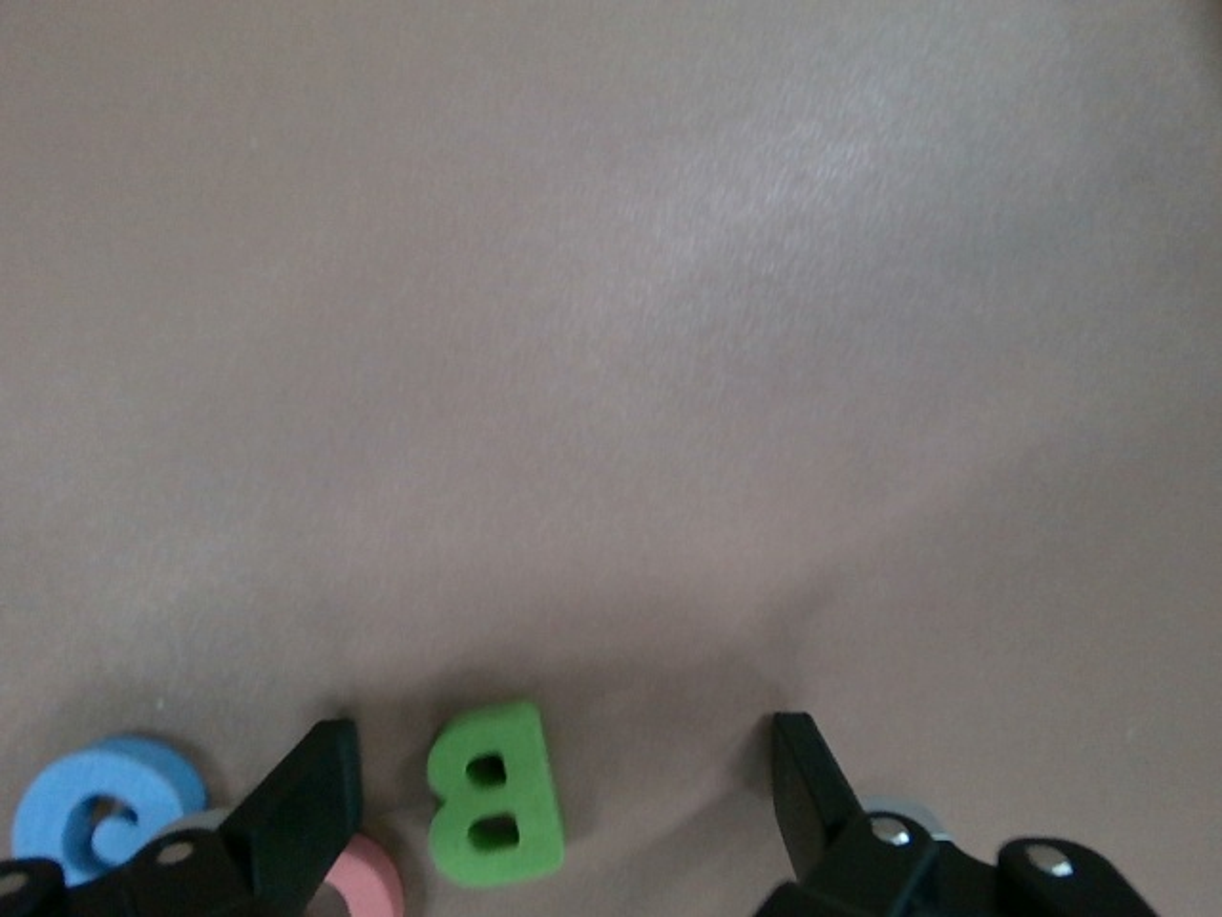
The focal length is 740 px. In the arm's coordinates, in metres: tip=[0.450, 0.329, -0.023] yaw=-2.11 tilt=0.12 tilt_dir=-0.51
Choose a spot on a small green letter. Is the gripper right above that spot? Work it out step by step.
Small green letter: at (499, 831)
Going straight down, the gripper lands at: (566, 730)
Gap right in the image: about -0.012 m
Gap up in the image: about -0.013 m
Image right, in the arm's axes = (cos(yaw), sin(yaw)) = (cos(-2.11), sin(-2.11)) = (-0.513, -0.858)
Image up, in the arm's axes = (-sin(yaw), cos(yaw)) = (0.858, -0.513)
Move = gap right * image right + gap up * image up = -0.012 * (-0.513, -0.858) + (-0.013) * (0.858, -0.513) = (-0.005, 0.017) m
Target = tip + move = (0.450, 0.329) + (-0.005, 0.017) = (0.445, 0.346) m
Length of the move = sqrt((-0.005)^2 + 0.017^2) = 0.018 m
Lined up (within 0.02 m)? 0.018 < 0.02, so yes
